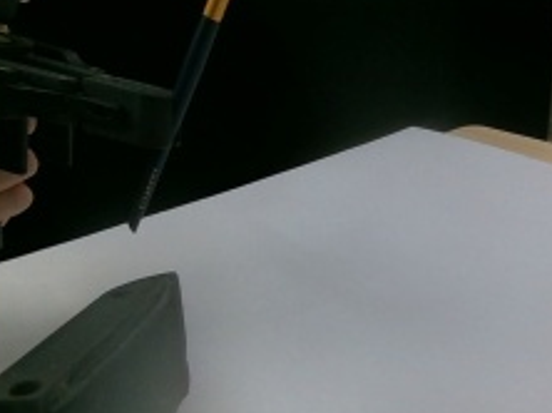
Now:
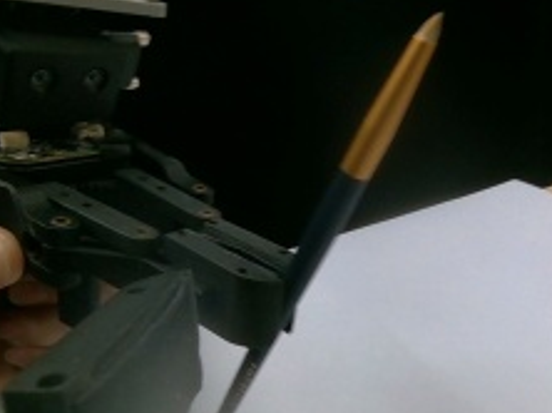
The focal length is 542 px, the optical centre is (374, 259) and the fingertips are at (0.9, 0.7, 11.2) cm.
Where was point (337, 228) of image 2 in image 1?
[201, 65]
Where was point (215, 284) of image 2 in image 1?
[124, 103]
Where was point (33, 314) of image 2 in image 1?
out of view
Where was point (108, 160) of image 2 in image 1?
[18, 48]
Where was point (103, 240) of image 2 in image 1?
[36, 83]
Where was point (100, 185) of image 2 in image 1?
[18, 59]
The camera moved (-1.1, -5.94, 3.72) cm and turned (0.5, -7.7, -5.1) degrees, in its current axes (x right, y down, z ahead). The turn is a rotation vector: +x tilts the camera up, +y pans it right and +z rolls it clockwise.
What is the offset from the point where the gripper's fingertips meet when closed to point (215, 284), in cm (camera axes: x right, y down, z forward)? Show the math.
Match in image 1: (124, 103)
Lens distortion: small
With the camera's turn undone = (124, 103) rotated by (-0.5, 7.7, 5.1) degrees = (222, 98)
Disparity in y = 98 - 284 = -186 px
Pixels from centre = 98 - 259 = -161 px
Depth = (focal length · move down - pixels from centre · move ahead) / disparity = (542 · (-5.94) - (-161) · 3.72) / (-186) = (-3219.48 - (-598.92)) / (-186) = -2620.56 / (-186) = 14.1 cm
Right of the camera = (x - centre x) · depth / focal length = (215 - 374) · 14.1 / 542 = -4.1 cm
Down from the camera = (y - centre y) · depth / focal length = (284 - 259) · 14.1 / 542 = 0.7 cm
From the fingertips = (right, down, depth) - fingertips = (-4.1, 0.7, 14.1) - (0.9, 0.7, 11.2) = (-5.0, 0.0, 2.9) cm
Between the fingers? no
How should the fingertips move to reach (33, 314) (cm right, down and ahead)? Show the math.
Match in image 1: out of view, so can't triangulate
Depth by eye ≈ 20.2 cm
Right of the camera = (x - centre x) · depth / focal length = (33 - 374) · 20.2 / 542 = -12.7 cm
Down from the camera = (y - centre y) · depth / focal length = (314 - 259) · 20.2 / 542 = 2.0 cm
From the fingertips = (right, down, depth) - fingertips = (-12.7, 2.0, 20.2) - (0.9, 0.7, 11.2) = (-13.6, 1.3, 9.0) cm
Between the fingers? no
